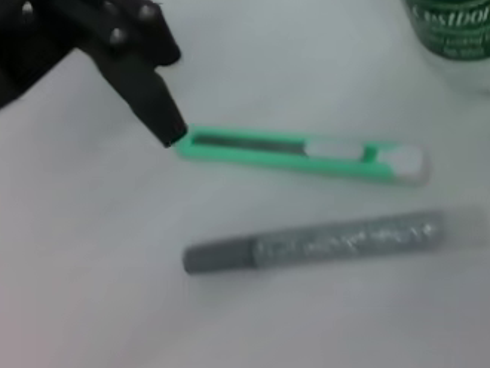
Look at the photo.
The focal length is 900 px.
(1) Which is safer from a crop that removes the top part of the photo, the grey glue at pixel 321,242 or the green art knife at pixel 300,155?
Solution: the grey glue
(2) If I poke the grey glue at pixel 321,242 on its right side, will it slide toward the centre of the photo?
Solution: yes
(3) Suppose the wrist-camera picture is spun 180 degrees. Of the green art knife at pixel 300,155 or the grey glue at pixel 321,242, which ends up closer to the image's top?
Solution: the grey glue
